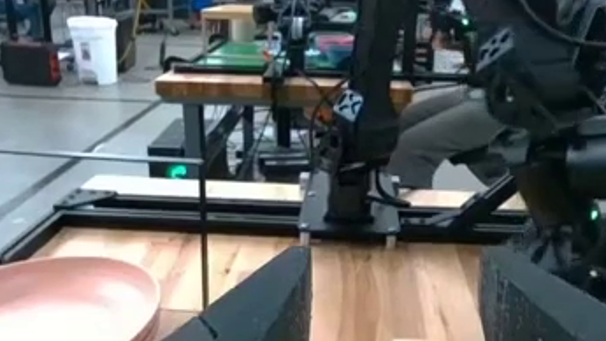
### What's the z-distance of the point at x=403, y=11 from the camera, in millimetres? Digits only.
604

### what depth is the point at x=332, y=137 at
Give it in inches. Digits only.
26.9

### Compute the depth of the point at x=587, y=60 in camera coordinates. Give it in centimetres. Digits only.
45.9

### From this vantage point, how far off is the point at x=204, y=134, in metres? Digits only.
1.832

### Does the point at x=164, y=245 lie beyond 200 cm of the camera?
nope

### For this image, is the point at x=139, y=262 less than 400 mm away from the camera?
nope

